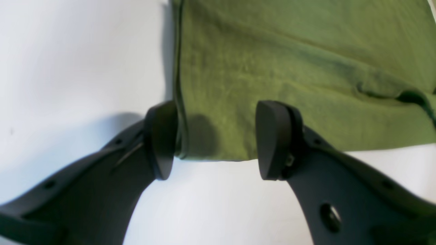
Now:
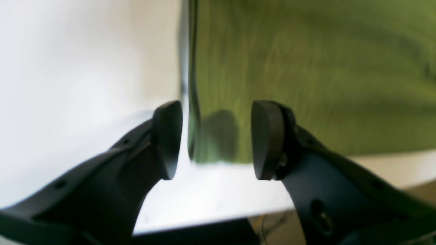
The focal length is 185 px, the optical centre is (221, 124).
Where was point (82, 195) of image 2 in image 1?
on the gripper
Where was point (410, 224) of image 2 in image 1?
on the gripper
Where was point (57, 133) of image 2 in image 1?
out of view
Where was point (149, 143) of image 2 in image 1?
on the gripper
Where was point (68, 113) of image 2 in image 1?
out of view
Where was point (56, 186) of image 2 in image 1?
on the gripper
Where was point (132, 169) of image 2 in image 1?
on the gripper
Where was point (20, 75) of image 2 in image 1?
out of view
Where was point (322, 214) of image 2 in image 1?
on the gripper
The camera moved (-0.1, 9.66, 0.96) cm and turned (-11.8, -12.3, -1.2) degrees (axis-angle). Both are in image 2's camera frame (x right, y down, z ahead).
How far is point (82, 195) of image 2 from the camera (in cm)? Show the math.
In image 1: it moves with the camera, so can't triangulate
Depth by eye ≈ 5.5 cm
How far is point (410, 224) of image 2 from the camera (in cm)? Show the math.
In image 1: it moves with the camera, so can't triangulate
Depth by eye ≈ 4.3 cm
